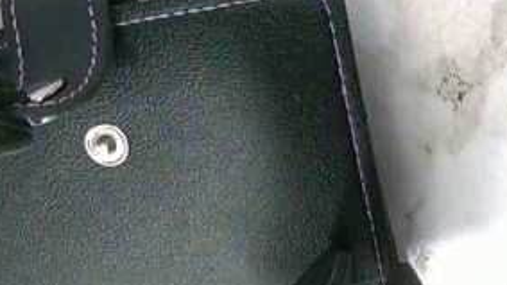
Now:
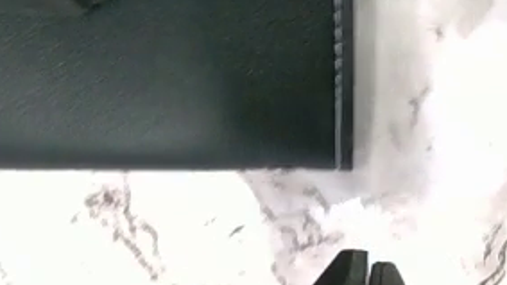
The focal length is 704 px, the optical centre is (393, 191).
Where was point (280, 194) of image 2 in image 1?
out of view
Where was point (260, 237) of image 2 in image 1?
out of view
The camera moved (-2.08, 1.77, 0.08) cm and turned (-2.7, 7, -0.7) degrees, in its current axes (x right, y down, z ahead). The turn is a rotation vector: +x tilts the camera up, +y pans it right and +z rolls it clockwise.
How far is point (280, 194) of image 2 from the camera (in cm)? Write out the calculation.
Match in image 1: out of view, so can't triangulate
Estimated depth ≈ 16.7 cm
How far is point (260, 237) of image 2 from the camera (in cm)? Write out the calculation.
Match in image 1: out of view, so can't triangulate
Estimated depth ≈ 17.2 cm
